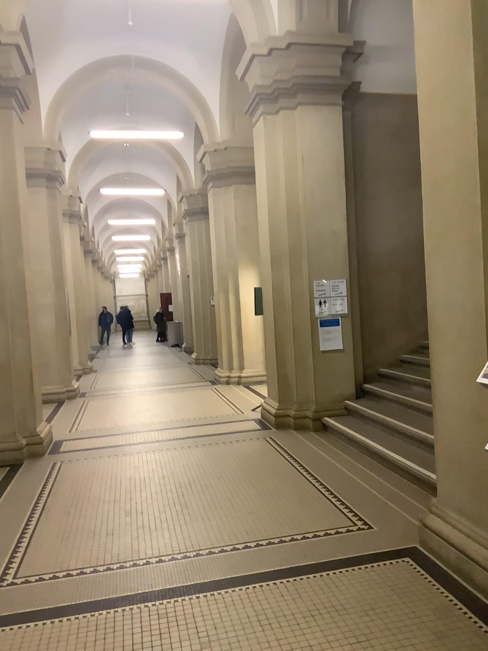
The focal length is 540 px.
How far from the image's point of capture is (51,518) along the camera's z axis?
4.12 metres

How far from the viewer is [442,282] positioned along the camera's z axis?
312 centimetres

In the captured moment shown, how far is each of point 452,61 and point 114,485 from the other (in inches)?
162

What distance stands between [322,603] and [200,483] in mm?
2122

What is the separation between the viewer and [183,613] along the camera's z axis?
9.08 ft

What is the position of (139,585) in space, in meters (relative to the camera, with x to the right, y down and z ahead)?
(-0.59, 1.52, 3.09)

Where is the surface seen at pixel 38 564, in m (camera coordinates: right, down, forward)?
(-1.29, 1.55, 3.40)

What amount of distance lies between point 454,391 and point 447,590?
3.46 feet

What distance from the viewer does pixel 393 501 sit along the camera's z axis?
13.4 ft

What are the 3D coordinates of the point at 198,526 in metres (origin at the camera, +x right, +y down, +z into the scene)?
(-0.32, 1.49, 3.86)

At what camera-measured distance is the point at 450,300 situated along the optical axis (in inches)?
122

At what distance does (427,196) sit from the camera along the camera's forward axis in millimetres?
3123

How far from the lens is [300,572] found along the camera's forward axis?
3.12 meters

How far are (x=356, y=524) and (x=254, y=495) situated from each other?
3.14 ft

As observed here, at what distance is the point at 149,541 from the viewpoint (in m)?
3.65

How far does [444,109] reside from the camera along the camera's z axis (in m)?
2.94
